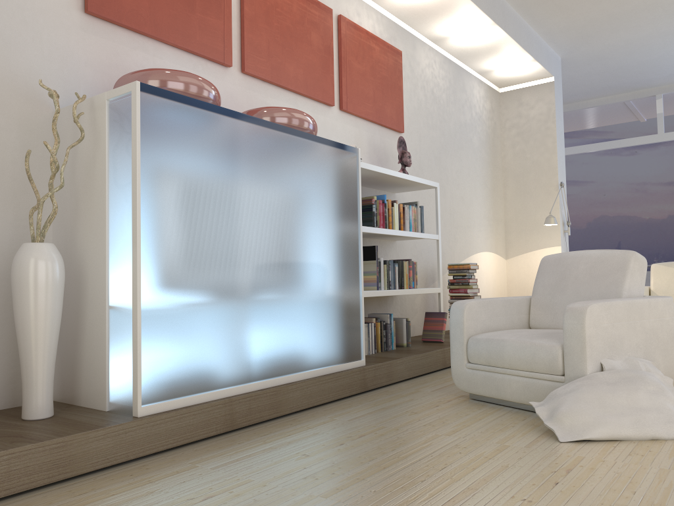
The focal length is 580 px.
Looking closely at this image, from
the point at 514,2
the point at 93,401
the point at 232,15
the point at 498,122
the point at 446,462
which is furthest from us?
the point at 498,122

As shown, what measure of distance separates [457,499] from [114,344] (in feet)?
5.02

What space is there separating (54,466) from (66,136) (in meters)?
1.51

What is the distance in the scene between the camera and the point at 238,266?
9.41 feet

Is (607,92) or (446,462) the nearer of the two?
(446,462)

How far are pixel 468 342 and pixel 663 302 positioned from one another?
1064 millimetres

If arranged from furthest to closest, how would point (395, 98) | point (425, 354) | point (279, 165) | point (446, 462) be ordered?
1. point (395, 98)
2. point (425, 354)
3. point (279, 165)
4. point (446, 462)

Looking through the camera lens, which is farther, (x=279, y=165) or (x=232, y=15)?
(x=232, y=15)

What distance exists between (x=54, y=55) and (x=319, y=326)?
6.43 ft

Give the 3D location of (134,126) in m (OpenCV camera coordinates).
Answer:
(-0.85, -0.53, 2.45)

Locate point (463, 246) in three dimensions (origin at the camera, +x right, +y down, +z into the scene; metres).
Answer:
(1.43, -0.08, 6.62)

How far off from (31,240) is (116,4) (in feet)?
4.71

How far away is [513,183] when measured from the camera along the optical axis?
765 cm

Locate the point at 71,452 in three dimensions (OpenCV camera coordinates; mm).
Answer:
(-963, 722, 2118)

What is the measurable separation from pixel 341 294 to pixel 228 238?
961 mm

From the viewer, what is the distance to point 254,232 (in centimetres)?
297

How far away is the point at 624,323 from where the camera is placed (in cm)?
294

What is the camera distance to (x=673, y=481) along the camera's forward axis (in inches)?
77.5

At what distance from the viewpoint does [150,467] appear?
2250 millimetres

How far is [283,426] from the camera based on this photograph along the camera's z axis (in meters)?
2.85

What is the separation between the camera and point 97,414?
2.46 m

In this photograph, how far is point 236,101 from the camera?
386 centimetres

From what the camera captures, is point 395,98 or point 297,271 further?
point 395,98
